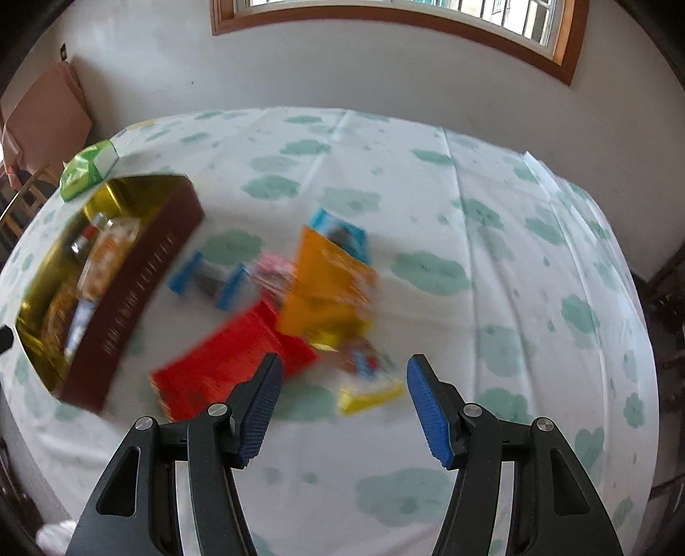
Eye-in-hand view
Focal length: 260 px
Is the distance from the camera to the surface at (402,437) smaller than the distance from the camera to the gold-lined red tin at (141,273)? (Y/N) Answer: Y
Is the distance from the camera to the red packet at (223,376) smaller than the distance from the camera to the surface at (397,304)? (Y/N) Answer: Y
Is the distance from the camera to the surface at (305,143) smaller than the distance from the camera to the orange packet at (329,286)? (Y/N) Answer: N
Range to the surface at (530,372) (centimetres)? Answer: 16.7 cm
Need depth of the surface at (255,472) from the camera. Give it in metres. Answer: 0.129 m
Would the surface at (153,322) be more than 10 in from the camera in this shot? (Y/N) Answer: N
